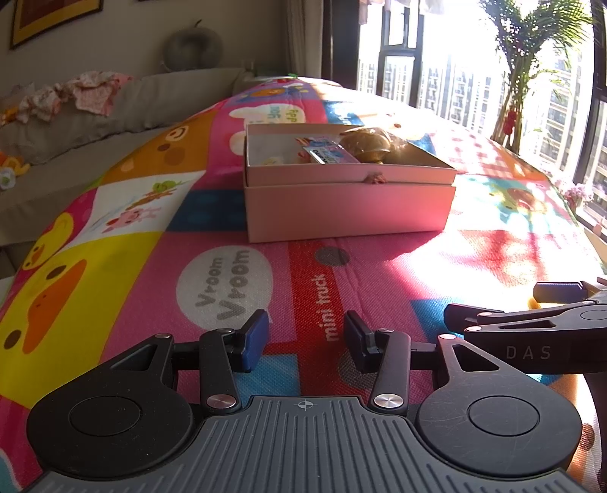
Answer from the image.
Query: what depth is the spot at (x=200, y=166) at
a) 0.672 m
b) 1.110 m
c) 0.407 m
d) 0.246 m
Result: c
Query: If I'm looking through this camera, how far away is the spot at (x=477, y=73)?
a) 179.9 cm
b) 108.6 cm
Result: a
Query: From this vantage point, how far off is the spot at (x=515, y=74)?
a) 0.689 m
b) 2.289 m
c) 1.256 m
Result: c
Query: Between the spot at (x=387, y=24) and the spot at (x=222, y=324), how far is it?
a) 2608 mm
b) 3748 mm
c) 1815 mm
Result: b
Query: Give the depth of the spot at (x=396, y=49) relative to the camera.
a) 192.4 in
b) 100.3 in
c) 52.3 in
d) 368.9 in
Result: b
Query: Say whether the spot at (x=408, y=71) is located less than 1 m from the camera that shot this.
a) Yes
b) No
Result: b
